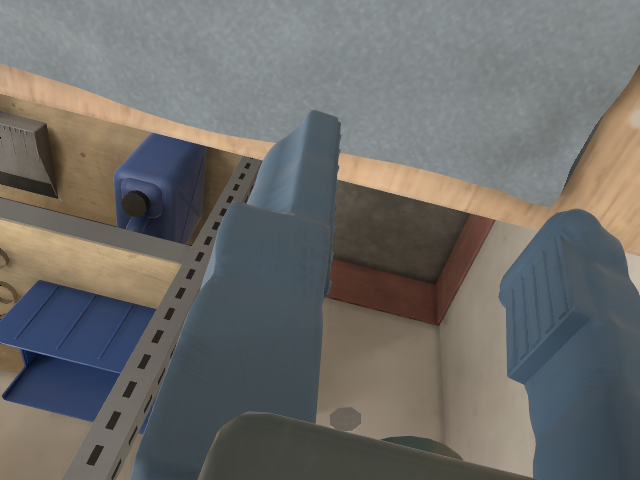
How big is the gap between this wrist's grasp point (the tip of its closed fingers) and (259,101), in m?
0.067

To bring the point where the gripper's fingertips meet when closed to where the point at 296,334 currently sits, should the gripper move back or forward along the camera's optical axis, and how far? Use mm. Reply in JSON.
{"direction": "back", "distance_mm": 76}

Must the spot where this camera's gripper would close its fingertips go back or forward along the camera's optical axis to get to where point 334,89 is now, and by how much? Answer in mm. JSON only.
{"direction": "forward", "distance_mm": 44}

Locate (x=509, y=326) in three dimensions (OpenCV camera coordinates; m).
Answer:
(0.052, 0.024, 0.138)

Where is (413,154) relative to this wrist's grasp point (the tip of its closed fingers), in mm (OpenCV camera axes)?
(36, -13, 56)

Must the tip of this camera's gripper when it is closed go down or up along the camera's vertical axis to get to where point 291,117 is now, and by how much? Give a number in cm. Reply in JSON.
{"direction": "up", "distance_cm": 2.8}

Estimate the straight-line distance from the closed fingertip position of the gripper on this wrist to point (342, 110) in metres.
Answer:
0.057

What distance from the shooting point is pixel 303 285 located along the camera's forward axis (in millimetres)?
83

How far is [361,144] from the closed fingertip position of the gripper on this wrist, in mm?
61

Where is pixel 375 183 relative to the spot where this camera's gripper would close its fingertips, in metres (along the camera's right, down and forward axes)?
(0.022, -0.003, 0.070)

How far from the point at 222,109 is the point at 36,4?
0.077m

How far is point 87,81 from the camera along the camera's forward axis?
0.208 m

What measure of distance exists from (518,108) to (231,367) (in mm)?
162

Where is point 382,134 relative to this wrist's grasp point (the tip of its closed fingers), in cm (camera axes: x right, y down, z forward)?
(2.3, -2.1, 5.2)

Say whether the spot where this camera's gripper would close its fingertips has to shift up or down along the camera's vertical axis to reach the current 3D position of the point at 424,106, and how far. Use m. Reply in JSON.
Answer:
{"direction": "up", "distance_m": 0.029}

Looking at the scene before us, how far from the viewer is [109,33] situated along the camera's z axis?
19.1 centimetres

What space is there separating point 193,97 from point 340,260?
1.211 meters

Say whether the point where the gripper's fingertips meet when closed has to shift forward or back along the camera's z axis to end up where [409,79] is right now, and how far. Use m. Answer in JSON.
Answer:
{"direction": "forward", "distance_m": 0.037}

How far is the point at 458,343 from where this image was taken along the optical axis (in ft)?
3.662

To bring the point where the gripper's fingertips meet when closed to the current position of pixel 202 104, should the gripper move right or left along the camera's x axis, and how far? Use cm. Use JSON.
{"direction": "left", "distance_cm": 5.0}
